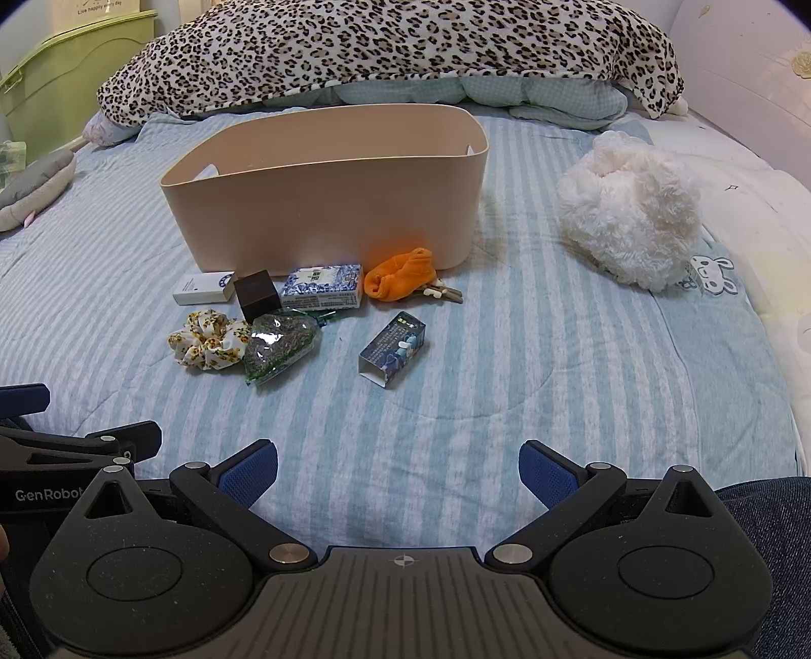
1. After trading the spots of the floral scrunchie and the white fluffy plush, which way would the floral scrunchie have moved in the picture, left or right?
right
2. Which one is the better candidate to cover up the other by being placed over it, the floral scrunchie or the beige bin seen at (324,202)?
the beige bin
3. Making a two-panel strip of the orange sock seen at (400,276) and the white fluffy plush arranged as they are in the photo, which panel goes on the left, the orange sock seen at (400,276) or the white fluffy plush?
the orange sock
